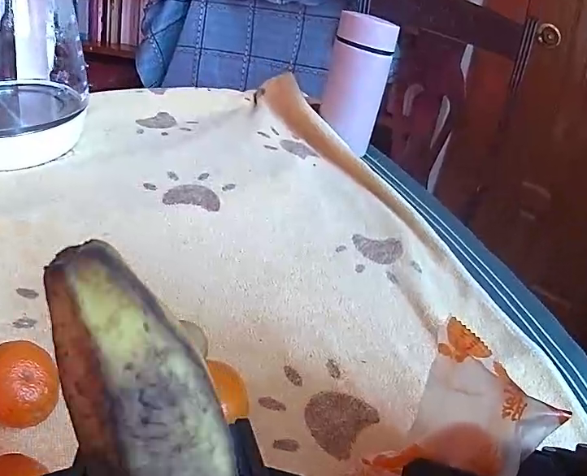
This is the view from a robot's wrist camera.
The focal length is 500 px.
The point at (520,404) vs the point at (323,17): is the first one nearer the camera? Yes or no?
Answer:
Yes
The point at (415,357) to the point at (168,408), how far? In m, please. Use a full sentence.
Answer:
In the real scene, the point at (415,357) and the point at (168,408) are separated by 0.252 metres, point to point.
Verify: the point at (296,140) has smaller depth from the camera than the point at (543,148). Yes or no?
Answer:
Yes
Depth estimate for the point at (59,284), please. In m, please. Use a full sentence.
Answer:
The range from the camera to the point at (59,284) is 0.095 metres.
